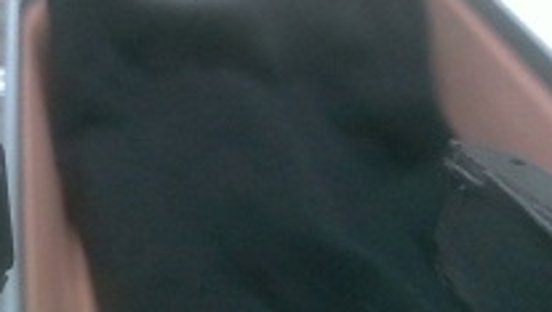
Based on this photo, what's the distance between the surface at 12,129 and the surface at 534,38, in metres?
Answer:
Just about 0.192 m.
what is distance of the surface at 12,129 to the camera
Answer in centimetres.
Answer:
18.2 cm, roughly.
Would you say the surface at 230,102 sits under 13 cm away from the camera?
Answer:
No.
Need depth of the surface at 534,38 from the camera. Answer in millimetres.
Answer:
That's 234 mm.
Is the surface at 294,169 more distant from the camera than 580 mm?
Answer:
No.
